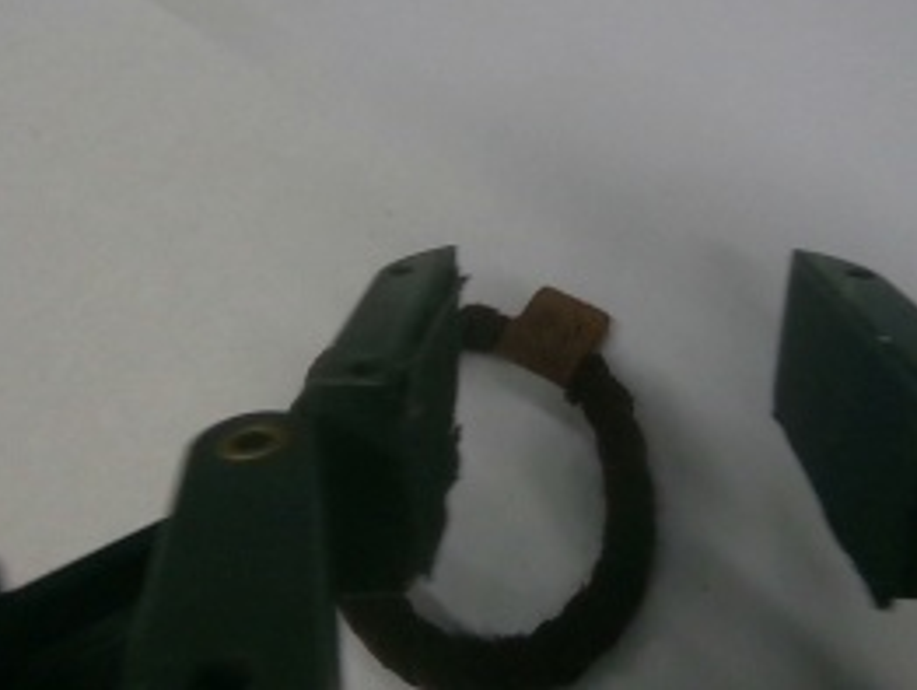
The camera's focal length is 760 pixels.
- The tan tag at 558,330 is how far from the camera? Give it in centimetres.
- 13 cm
